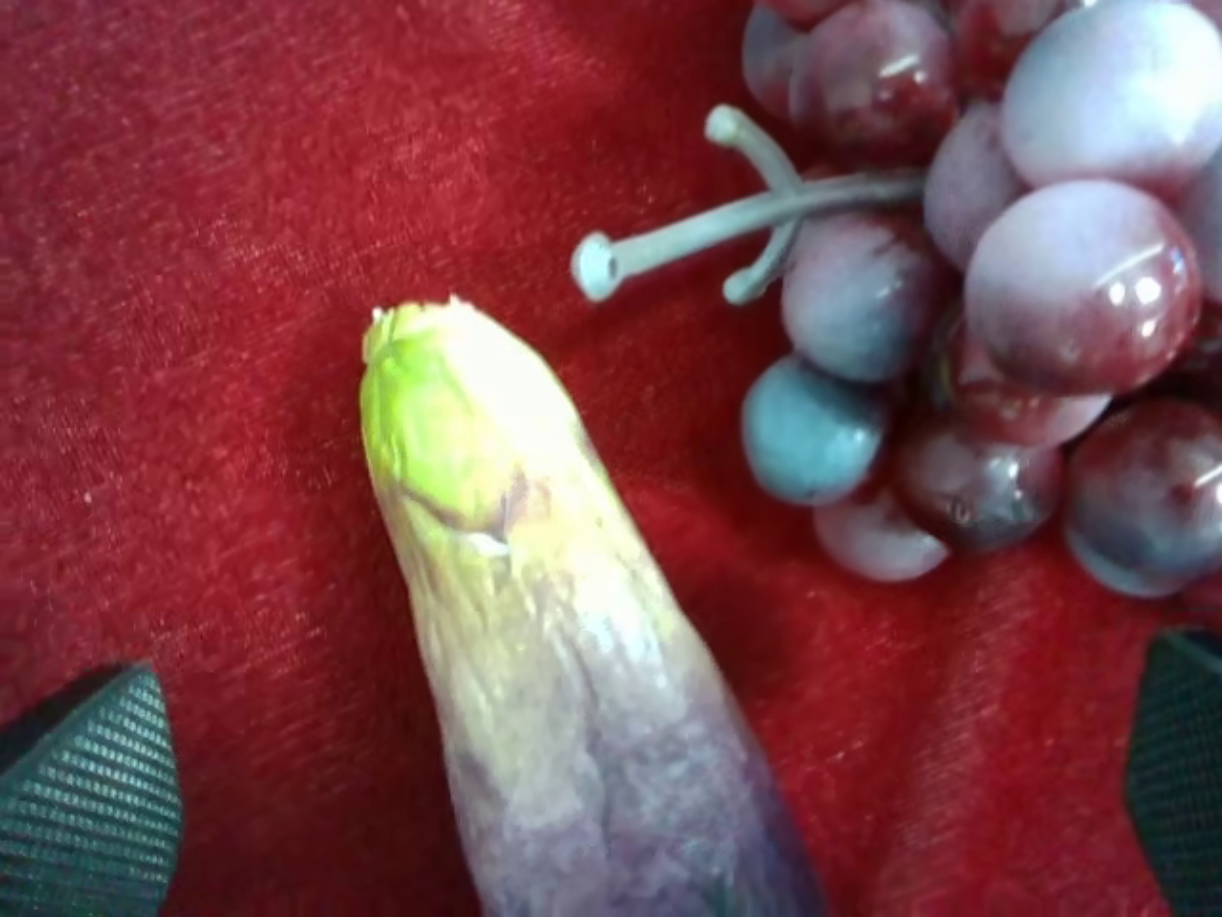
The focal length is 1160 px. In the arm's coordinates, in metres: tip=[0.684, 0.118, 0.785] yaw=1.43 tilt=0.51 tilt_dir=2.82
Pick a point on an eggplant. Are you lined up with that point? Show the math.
Eggplant: at (613, 788)
Spot straight below the gripper: (648, 726)
Error right in the image ≈ -0.004 m
Error up in the image ≈ -0.007 m
Image right, in the arm's axes = (cos(yaw), sin(yaw)) = (cos(1.43), sin(1.43)) = (0.140, 0.990)
Image up, in the arm's axes = (-sin(yaw), cos(yaw)) = (-0.990, 0.140)
Move = error right · image right + error up · image up = -0.004 · (0.140, 0.990) + (-0.007) · (-0.990, 0.140) = (0.006, -0.005) m
Target = tip + move = (0.684, 0.118) + (0.006, -0.005) = (0.690, 0.113) m
Distance to move = √(0.006² + (-0.005)²) = 0.008 m
Lined up (within 0.02 m)? 0.008 < 0.02, so yes
